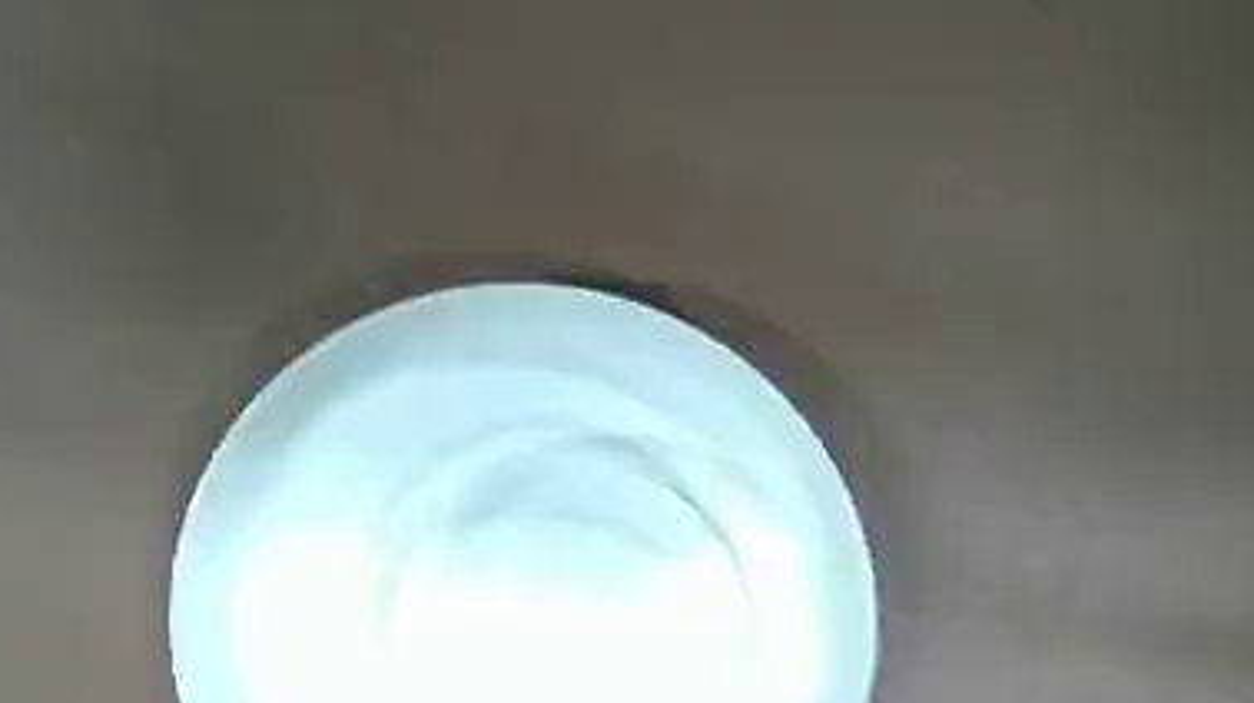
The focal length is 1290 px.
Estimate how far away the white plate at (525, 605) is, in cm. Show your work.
Real size ≈ 18.5 cm
Edge pixels: (170, 623), (874, 623)
Size in the image = 874 − 170 = 704 px
Distance from the camera = focal length × real size / size in the image = 1290 × 18.5 / 704 = 33.9 cm
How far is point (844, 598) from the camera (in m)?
0.342
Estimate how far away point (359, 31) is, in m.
0.323
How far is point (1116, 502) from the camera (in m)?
0.352
